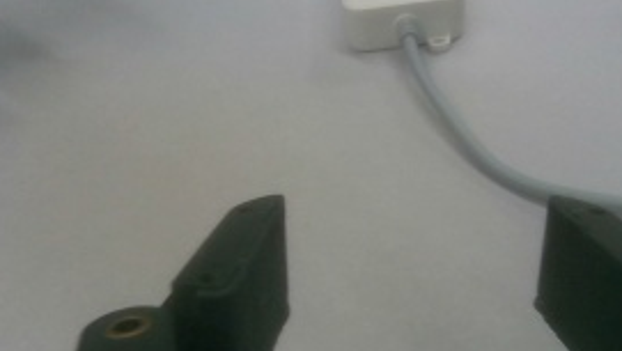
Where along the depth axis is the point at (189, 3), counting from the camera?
About 39.2 centimetres.
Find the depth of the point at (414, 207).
About 21.6 centimetres.
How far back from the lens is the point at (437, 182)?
About 22.4 centimetres.
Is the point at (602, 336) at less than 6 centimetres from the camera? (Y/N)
N.
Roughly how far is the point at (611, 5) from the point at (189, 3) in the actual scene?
About 29.4 centimetres.
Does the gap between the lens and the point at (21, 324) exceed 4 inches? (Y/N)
Y.
